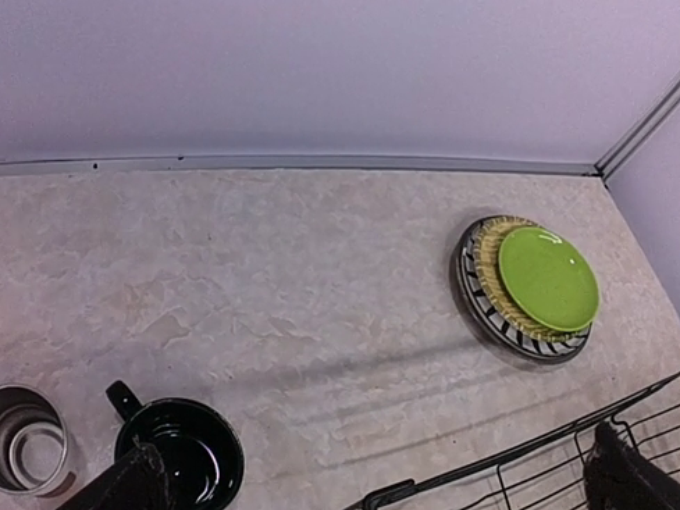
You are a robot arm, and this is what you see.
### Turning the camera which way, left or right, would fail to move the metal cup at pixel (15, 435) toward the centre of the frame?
Right

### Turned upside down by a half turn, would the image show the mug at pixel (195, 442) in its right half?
Yes

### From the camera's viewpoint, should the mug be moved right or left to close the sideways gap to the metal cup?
Left

